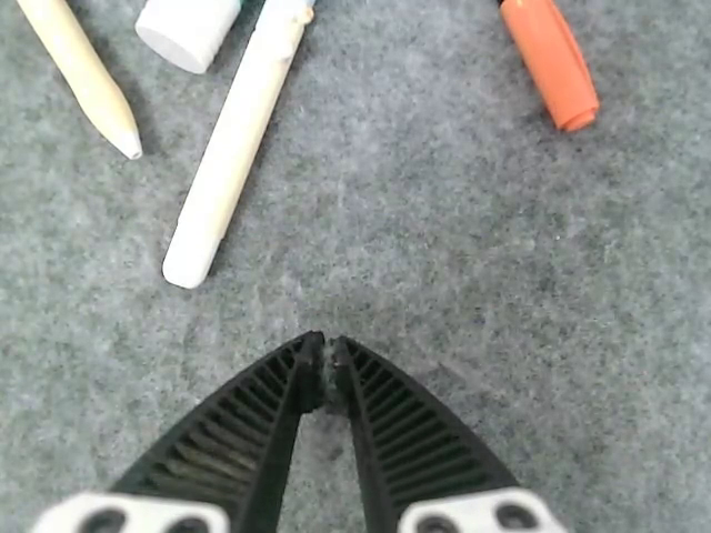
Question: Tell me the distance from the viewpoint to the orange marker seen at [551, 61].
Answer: Roughly 0.138 m.

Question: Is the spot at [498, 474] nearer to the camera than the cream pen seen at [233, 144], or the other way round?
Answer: The spot at [498, 474].

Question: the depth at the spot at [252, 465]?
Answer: Roughly 0.085 m.

